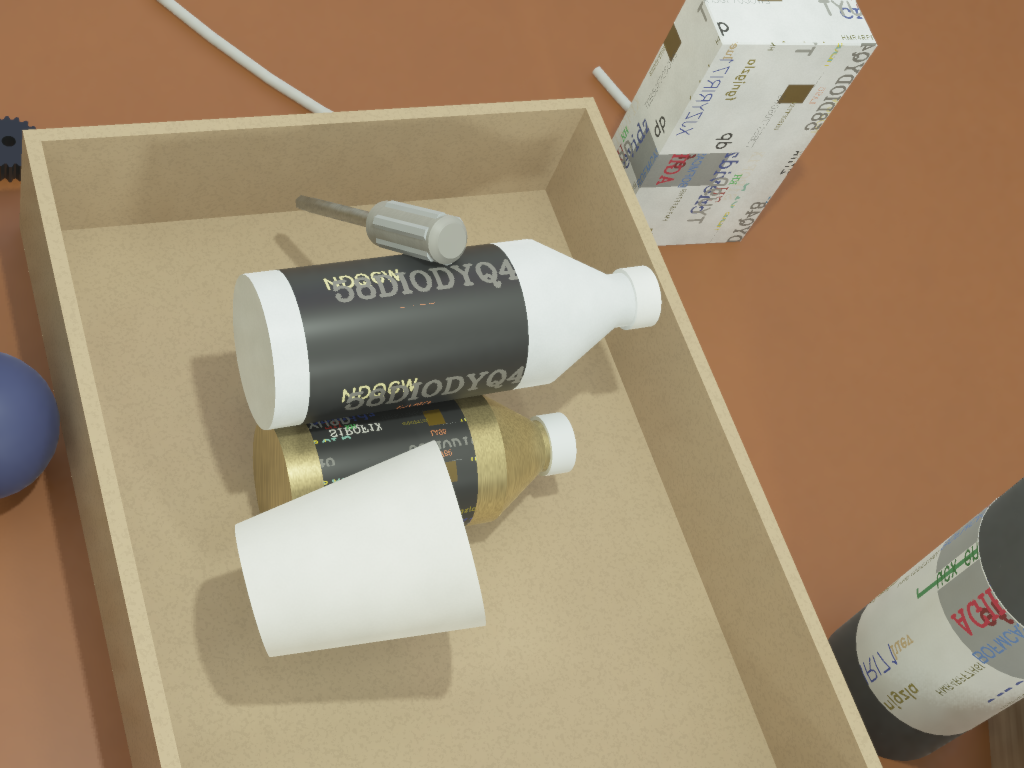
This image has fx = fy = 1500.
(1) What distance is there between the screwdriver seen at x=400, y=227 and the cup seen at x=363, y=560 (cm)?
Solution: 15.7 cm
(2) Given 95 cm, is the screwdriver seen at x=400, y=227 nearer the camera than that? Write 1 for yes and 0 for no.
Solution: 1
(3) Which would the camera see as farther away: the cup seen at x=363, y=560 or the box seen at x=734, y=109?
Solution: the box
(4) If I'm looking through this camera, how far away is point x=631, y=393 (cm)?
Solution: 80.6 cm
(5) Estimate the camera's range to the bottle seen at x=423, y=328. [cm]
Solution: 65.2 cm
